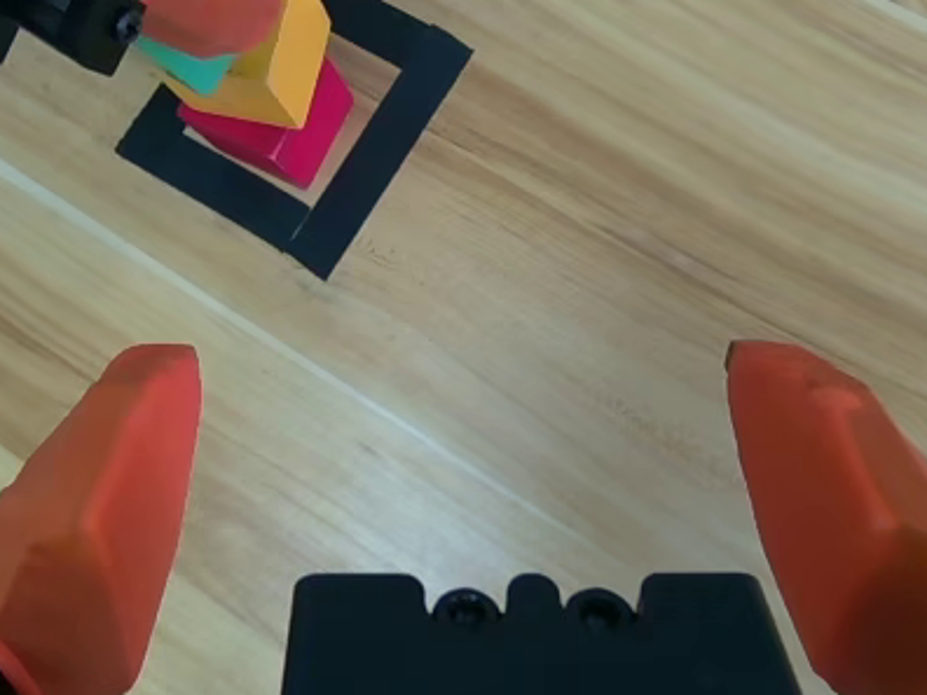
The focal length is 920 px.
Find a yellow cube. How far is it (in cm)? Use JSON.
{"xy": [270, 83], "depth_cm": 26.4}
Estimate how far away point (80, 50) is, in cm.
15.5
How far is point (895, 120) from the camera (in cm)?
31.5
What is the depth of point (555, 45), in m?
0.337
